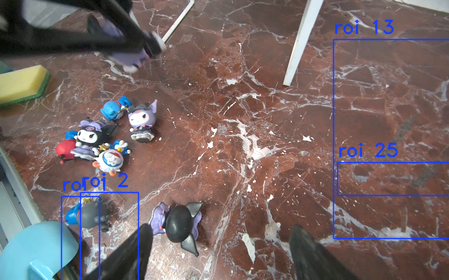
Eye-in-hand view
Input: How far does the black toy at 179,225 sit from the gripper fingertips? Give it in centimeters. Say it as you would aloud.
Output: ten centimetres
